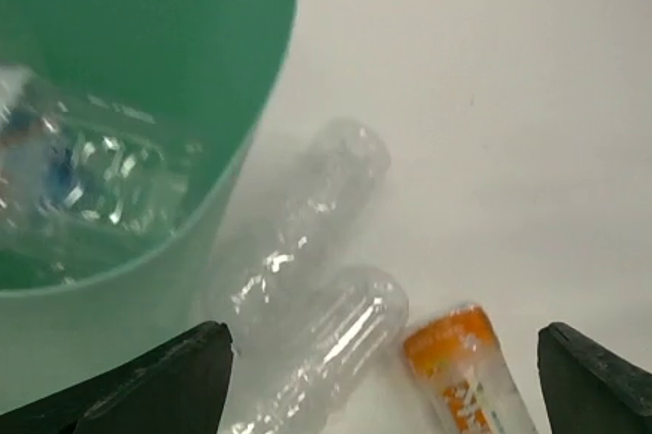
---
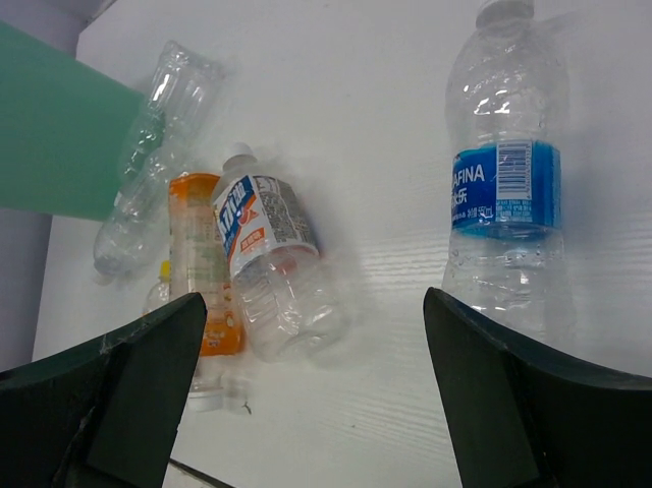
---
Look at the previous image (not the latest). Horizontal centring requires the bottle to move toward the left.
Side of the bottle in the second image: right.
